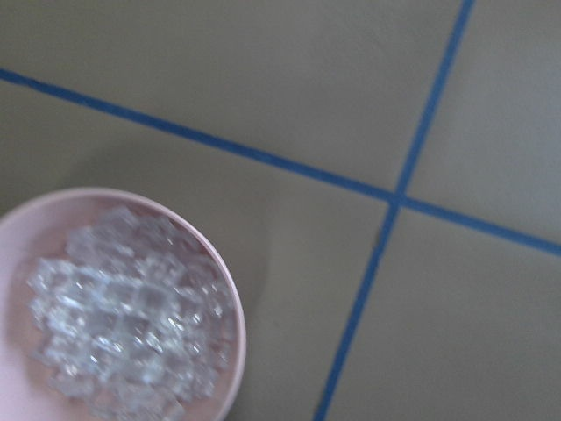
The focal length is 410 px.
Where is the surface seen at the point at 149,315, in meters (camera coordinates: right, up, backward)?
(-0.099, -0.080, -0.304)

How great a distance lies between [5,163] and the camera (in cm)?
36.3

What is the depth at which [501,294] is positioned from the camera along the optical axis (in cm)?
35.4

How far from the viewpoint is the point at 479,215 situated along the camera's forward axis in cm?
35.2

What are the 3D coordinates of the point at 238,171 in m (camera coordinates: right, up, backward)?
(-0.038, 0.033, -0.357)

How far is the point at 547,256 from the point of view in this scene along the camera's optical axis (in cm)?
35.2

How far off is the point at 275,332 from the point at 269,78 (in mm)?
224

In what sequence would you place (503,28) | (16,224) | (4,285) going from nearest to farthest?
(16,224) < (4,285) < (503,28)

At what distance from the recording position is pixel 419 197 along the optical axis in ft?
1.16

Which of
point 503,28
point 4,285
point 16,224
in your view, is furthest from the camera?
point 503,28

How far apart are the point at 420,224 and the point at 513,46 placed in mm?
173

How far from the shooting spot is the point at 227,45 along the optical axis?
1.163 feet

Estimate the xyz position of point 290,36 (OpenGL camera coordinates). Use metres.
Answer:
(0.008, 0.150, -0.353)

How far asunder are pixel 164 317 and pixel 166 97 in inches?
7.39

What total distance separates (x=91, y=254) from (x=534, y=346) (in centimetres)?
37.9

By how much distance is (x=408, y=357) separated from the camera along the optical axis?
35.9 cm

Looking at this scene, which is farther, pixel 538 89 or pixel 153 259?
pixel 538 89

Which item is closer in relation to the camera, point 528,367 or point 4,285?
point 4,285

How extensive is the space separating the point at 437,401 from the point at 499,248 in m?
0.14

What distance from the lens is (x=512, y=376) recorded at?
0.36 metres

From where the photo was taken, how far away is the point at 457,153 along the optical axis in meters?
0.35

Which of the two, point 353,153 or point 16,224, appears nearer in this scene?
point 16,224

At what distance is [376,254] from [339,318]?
6.5cm
